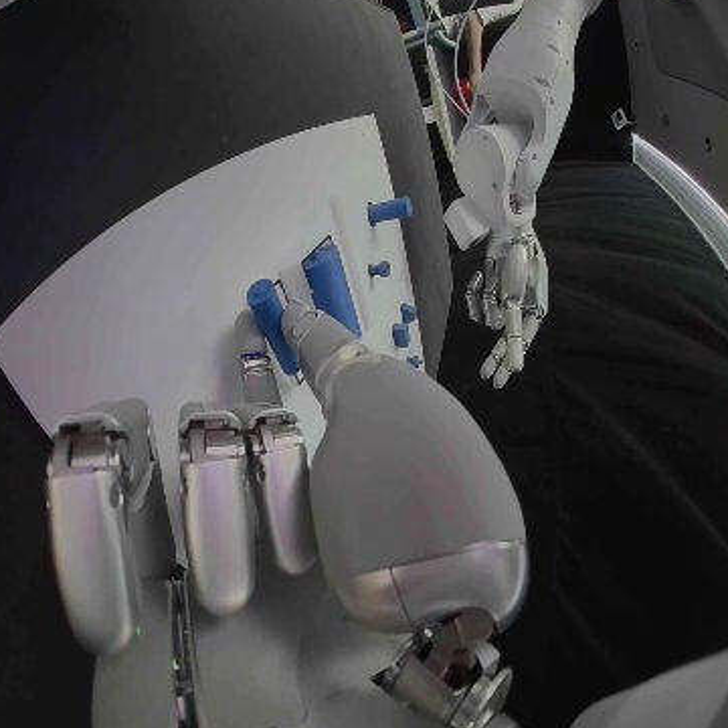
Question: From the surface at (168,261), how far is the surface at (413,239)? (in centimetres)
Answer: About 41.3 centimeters.

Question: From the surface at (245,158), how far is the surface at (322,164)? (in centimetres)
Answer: About 8.8 centimeters.

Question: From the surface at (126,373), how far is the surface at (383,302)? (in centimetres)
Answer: About 28.0 centimeters.

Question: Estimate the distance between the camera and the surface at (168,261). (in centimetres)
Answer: About 11.5 centimeters.

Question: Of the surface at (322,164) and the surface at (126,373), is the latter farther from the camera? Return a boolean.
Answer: False

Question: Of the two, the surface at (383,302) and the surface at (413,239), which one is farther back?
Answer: The surface at (413,239).

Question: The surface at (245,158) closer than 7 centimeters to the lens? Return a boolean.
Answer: False

